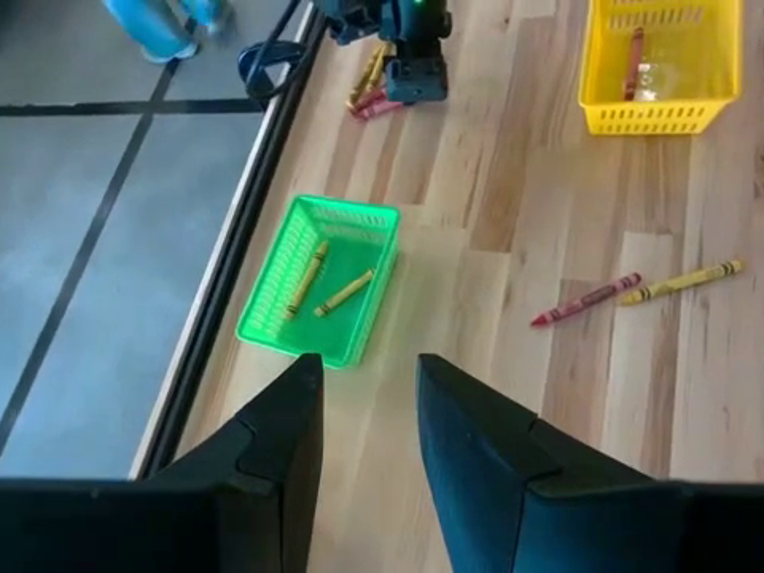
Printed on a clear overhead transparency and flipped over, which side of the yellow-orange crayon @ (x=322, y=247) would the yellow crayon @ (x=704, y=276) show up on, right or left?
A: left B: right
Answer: A
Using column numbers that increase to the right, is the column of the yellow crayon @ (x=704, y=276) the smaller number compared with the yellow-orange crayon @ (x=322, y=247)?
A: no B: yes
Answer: A
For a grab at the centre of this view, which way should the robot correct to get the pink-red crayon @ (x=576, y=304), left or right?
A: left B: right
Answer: B
